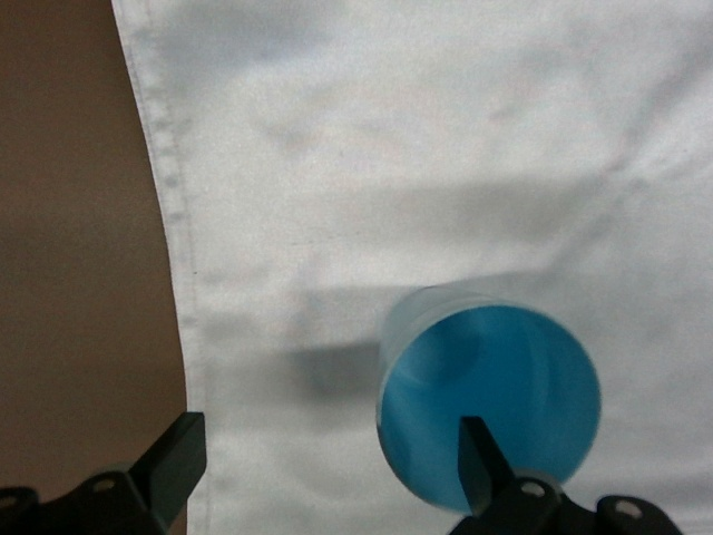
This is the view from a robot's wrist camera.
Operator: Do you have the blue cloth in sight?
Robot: no
Operator: Give a pixel on the blue cup, and its distance along the optical axis in metres.
Robot: column 489, row 407, 0.202 m
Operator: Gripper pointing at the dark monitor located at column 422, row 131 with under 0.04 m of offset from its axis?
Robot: I don't see the dark monitor anywhere in the frame.
